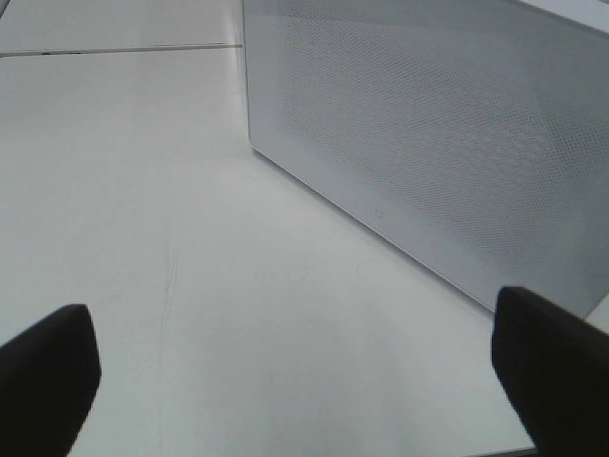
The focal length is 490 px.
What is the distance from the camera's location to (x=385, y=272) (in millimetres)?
444

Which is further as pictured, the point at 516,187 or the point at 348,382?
the point at 348,382

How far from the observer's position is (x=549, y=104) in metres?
0.267

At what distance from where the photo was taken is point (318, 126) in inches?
16.71

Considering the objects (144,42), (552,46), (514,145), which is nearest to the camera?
(552,46)

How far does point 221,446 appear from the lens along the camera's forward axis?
0.349m

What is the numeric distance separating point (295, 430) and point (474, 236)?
7.49 inches

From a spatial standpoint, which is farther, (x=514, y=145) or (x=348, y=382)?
(x=348, y=382)

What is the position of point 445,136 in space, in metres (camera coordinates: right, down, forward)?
(0.094, -0.062, 0.331)

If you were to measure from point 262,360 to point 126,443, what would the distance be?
0.357ft

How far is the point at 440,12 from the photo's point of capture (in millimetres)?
281

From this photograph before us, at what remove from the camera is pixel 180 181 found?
1.659 ft

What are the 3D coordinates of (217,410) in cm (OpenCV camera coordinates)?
(-6.3, 13.2, 36.4)

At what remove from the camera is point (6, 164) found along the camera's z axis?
512 mm

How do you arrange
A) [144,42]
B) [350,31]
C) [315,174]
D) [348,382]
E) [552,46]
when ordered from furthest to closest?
[144,42], [315,174], [348,382], [350,31], [552,46]

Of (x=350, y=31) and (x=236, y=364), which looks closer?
(x=350, y=31)

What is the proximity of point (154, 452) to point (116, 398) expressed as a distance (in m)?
0.050

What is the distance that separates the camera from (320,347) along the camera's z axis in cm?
39.7

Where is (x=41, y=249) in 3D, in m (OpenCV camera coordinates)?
(-0.237, 0.019, 0.447)

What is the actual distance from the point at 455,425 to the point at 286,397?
123mm

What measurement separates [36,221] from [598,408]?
0.488 meters

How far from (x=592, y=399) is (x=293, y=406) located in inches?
11.92

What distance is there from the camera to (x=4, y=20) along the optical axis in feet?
2.244
